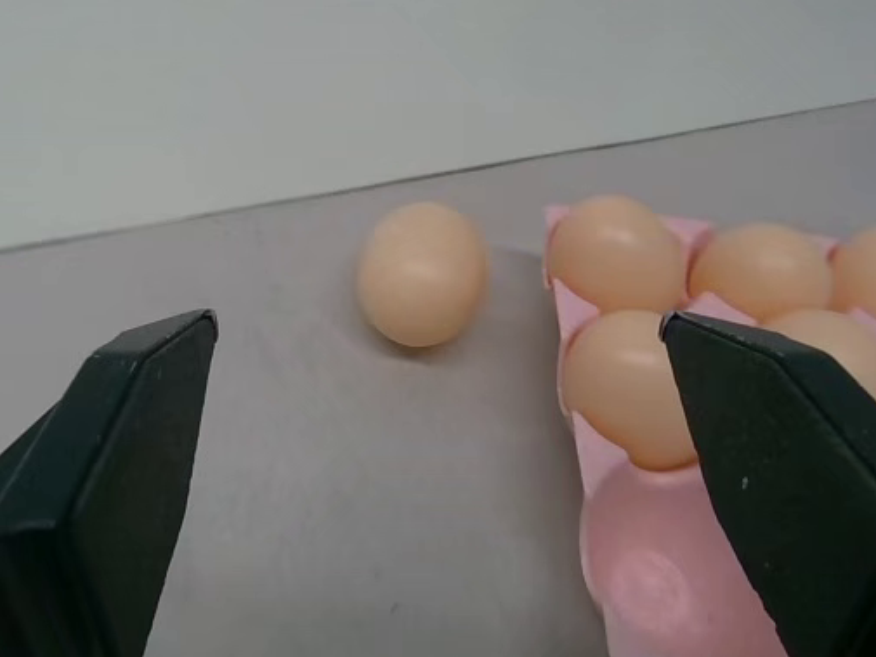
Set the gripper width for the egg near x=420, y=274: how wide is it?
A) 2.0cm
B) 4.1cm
B)
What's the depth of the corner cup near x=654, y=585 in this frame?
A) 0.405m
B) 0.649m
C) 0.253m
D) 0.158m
D)
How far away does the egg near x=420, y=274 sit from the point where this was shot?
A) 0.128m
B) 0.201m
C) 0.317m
B)
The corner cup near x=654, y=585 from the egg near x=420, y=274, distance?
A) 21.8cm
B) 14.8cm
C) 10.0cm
C)
